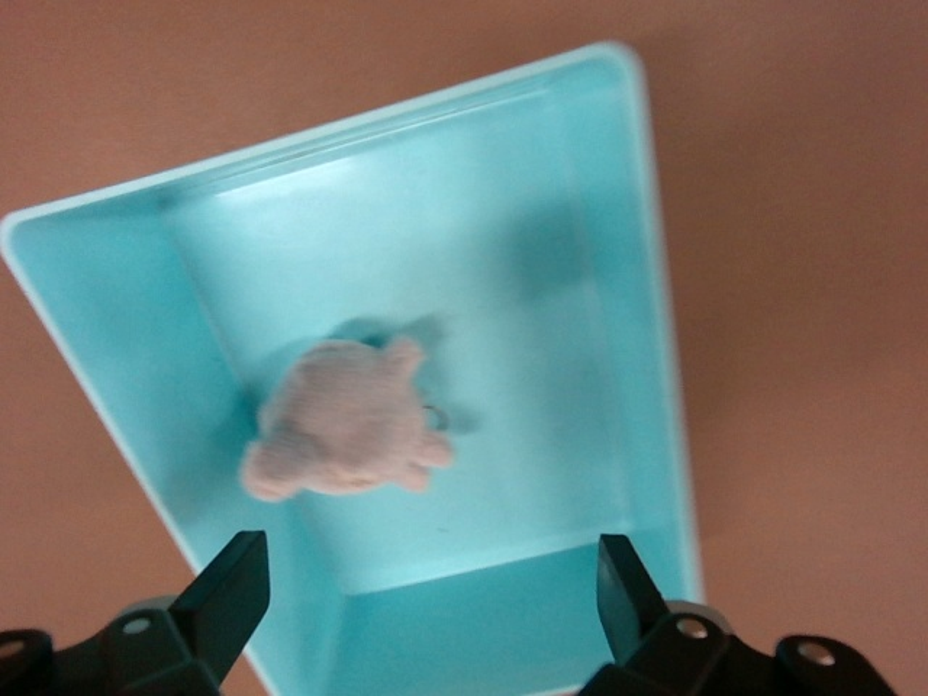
Along the camera's axes, how far is it from the plush @ (x=345, y=424) to the cyan bin @ (x=660, y=305) in each of left/right, up/down and forward/back?
Options: right 0.140 m, up 0.055 m and back 0.050 m | left 0.140 m, up 0.055 m and back 0.050 m | left 0.140 m, down 0.055 m and back 0.050 m | right 0.140 m, down 0.055 m and back 0.050 m
=> right 0.140 m, up 0.055 m and back 0.050 m
Is the plush @ (x=345, y=424) narrow enough to grasp if the fingers open to 0.2 m?
Options: No | Yes
=> Yes
